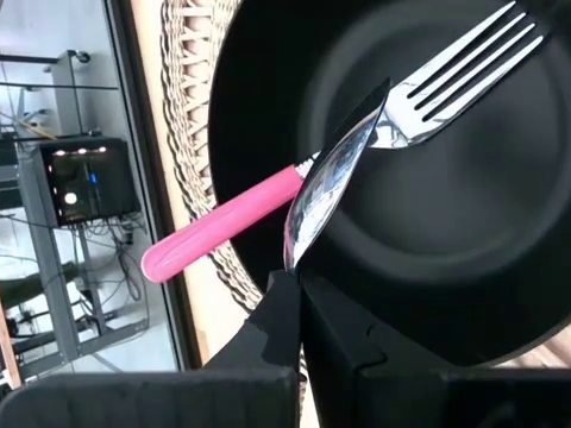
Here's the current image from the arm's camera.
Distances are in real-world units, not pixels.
(1) how far away is the point at (289, 105) from the point at (489, 58)
Solution: approximately 91 millimetres
(2) is the camera less than 80 millimetres away from the point at (289, 105)
Write 1 for yes and 0 for no.
Solution: 0
(3) Please tell me the depth of the point at (427, 385) as seen from the camera.
Solution: approximately 40 millimetres
(4) Compare the depth of the point at (32, 315) and the point at (526, 271); which is closer to the camera?
Solution: the point at (526, 271)
